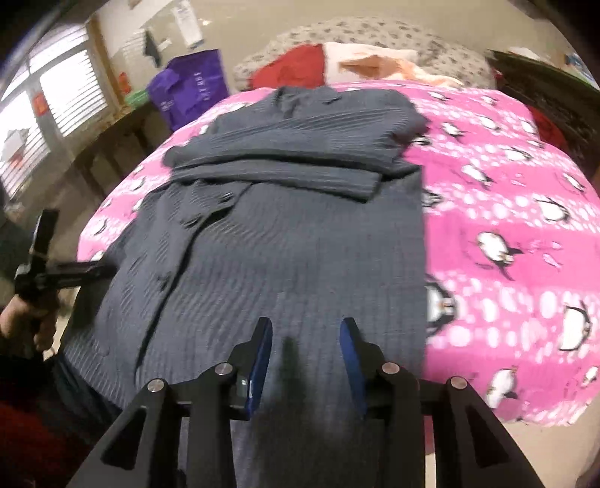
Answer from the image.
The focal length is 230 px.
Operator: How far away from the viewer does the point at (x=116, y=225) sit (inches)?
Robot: 13.5 in
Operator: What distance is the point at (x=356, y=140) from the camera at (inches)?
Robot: 10.7 in
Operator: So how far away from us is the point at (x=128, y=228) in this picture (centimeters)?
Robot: 29.3 cm
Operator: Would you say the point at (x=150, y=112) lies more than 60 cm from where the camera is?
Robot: yes
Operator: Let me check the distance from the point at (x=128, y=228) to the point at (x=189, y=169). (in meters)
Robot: 0.139 m
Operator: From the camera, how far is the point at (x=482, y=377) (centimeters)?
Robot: 11.6 cm
